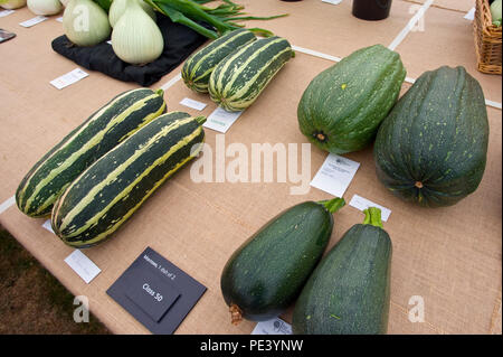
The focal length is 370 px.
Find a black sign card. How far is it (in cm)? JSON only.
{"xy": [157, 292], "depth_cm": 66.4}
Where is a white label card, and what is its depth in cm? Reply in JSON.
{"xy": [335, 175], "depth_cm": 79.0}
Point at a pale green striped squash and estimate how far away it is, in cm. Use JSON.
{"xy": [125, 179], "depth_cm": 69.2}
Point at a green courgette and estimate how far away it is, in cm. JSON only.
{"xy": [277, 261], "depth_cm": 57.2}
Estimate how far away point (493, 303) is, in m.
0.61
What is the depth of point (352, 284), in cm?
53.1
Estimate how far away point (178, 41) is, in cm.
112.8
